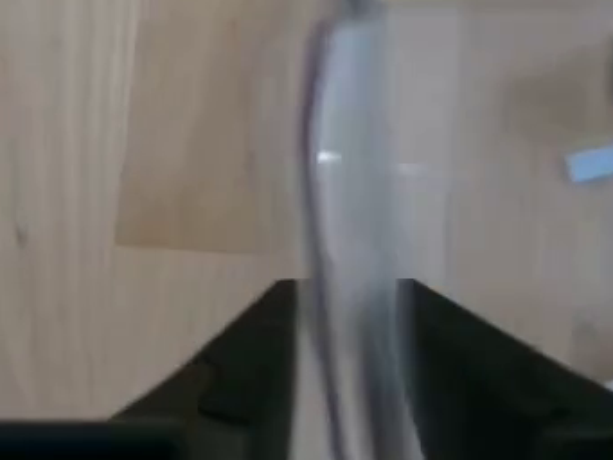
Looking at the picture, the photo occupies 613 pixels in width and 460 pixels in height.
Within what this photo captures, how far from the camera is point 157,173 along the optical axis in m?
0.152

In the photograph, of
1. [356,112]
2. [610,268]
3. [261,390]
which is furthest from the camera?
[610,268]

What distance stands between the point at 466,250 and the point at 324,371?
2.21 inches

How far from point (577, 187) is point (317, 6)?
0.101 metres

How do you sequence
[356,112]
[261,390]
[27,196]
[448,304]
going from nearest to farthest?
[261,390] → [448,304] → [27,196] → [356,112]

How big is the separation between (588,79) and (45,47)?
0.165 m

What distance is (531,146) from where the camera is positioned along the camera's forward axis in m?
0.184

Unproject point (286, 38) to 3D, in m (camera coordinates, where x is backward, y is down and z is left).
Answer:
(-0.161, -0.054, 0.006)

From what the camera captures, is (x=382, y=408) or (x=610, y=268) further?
(x=610, y=268)

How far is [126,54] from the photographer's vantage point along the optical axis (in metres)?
0.149

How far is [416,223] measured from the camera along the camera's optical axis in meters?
0.173

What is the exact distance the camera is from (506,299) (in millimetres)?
182

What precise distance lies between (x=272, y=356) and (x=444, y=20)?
137mm

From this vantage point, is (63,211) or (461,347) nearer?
(461,347)

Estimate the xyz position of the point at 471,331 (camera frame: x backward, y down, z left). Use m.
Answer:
(-0.082, 0.014, -0.023)

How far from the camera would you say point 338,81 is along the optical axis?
0.544 feet

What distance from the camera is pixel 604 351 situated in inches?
7.55

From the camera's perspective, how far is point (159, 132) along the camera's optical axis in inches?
5.99

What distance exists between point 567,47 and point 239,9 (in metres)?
0.107

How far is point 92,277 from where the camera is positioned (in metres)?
0.148

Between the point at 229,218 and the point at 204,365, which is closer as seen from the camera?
the point at 204,365

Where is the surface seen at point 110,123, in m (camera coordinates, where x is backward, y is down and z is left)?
(-0.149, -0.028, 0.051)
